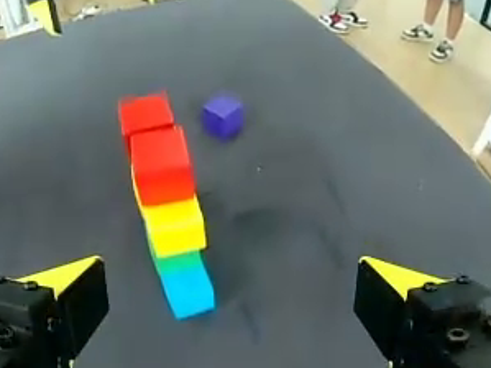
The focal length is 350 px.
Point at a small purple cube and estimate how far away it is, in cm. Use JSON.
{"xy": [224, 112], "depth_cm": 34.6}
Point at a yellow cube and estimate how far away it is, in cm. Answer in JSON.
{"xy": [176, 230], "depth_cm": 18.1}
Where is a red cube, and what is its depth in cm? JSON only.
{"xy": [161, 168], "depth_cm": 17.0}
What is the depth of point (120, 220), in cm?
28.0
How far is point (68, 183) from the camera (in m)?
0.310
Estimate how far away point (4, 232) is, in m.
0.263
